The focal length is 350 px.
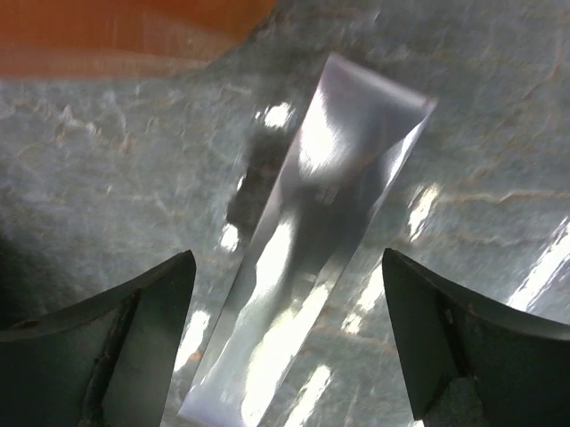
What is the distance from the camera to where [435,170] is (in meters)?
0.155

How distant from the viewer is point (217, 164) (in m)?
0.168

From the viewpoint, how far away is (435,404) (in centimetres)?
9.4

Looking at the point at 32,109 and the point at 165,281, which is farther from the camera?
the point at 32,109

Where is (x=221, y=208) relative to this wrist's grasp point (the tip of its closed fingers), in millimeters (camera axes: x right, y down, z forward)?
(-33, -22, 26)

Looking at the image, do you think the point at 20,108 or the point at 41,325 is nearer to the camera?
the point at 41,325

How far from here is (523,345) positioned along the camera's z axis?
5.8cm

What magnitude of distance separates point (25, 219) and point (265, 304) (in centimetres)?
15.2

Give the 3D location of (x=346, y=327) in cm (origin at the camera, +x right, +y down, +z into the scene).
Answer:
(3.0, 6.1, 18.7)

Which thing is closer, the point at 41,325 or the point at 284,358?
the point at 41,325

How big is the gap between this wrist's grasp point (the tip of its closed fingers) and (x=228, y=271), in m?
0.049

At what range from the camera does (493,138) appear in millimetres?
148

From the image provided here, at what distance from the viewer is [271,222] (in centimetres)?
12.8

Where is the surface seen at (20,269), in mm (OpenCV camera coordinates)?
(-160, 33, 204)

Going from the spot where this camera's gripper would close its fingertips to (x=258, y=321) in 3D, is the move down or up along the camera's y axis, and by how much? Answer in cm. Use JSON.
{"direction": "down", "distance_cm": 2.5}

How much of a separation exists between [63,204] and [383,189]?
16.8 cm

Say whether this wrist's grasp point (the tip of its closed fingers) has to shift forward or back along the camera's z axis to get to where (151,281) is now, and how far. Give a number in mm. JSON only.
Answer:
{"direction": "back", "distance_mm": 44}

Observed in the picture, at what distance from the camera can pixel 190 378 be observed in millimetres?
213

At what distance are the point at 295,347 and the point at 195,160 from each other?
9.7 centimetres

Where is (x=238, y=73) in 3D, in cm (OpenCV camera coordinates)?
(-2.3, -6.2, 15.3)

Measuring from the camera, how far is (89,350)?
0.239 ft

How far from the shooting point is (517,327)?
0.067m

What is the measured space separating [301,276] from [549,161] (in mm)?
118

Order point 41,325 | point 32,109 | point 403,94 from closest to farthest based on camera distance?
point 41,325 → point 403,94 → point 32,109

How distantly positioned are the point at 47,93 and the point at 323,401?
222 millimetres

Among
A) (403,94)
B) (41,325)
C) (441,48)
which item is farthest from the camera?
(441,48)

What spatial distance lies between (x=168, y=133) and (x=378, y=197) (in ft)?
0.345
